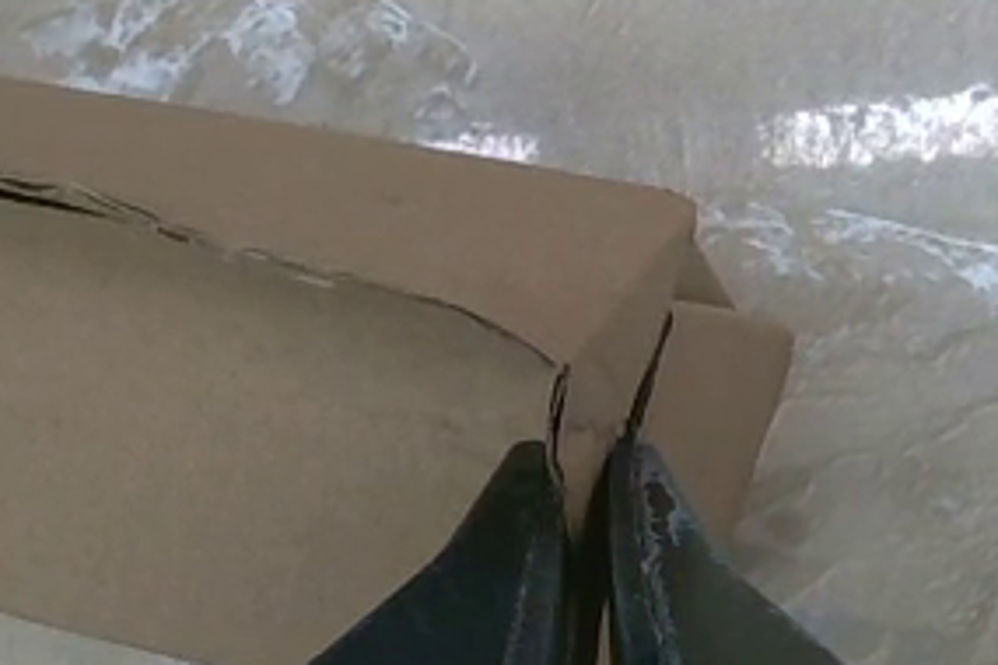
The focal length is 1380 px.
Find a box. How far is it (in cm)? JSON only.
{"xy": [120, 369], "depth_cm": 16.4}
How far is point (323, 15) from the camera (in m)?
0.254
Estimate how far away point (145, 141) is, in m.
0.166
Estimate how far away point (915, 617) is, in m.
0.227
